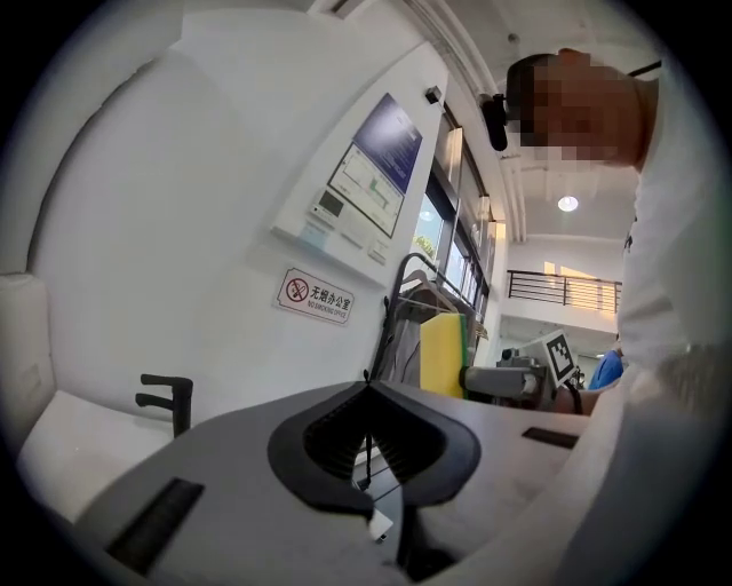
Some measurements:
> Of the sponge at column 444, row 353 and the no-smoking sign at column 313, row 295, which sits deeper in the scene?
the no-smoking sign
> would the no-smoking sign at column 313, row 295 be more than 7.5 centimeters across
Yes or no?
yes
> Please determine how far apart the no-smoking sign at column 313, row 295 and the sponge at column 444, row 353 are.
Straight line: 41.2 centimeters.
